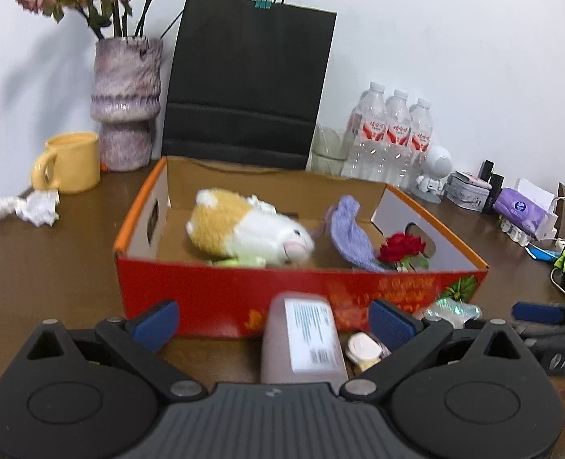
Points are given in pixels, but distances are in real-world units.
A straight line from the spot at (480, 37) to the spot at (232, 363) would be 0.871 metres long.
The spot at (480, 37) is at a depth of 0.520 metres.
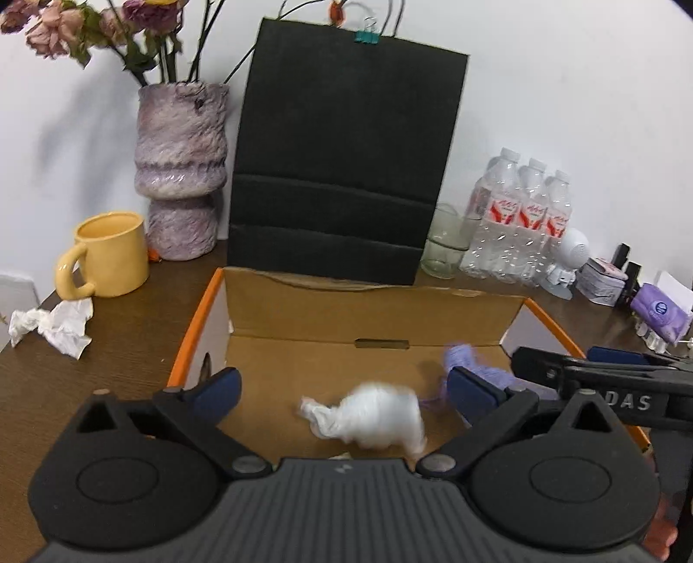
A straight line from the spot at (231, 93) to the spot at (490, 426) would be 0.479 metres long.
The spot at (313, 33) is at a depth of 0.282 metres.
